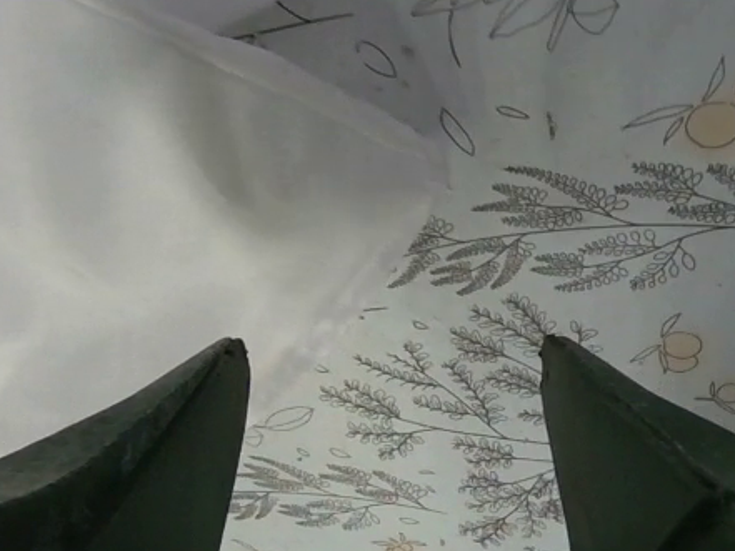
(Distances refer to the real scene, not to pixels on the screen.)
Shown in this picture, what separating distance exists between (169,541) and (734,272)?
0.136 meters

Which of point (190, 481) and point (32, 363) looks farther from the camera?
point (32, 363)

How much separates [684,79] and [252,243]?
11.1 cm

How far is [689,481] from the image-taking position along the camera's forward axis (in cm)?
7.4

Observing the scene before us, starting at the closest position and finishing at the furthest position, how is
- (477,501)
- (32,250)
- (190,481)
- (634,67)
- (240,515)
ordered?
(190,481), (634,67), (32,250), (477,501), (240,515)

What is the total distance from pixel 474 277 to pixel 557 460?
0.061m

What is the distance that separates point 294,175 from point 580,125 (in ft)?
0.228

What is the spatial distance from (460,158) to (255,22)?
56 millimetres

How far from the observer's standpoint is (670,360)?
0.184 metres

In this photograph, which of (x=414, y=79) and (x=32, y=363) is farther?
(x=32, y=363)

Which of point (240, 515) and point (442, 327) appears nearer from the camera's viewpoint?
point (442, 327)

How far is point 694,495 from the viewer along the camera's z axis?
72 mm

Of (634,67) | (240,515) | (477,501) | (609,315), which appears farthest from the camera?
(240,515)

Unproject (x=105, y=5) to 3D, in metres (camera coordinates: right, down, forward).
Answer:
(-0.059, -0.061, 0.164)

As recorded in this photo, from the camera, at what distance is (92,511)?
0.077 metres

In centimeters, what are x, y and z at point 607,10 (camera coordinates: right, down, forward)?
(4.8, -5.3, 14.2)

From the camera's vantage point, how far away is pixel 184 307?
21.0 cm

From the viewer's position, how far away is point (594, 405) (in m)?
0.109

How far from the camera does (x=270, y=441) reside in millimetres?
243

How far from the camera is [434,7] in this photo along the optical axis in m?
0.151

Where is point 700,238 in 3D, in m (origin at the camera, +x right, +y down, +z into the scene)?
(0.077, -0.009, 0.164)

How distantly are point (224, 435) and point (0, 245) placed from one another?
0.119m

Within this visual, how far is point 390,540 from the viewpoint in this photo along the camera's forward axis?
0.258 metres
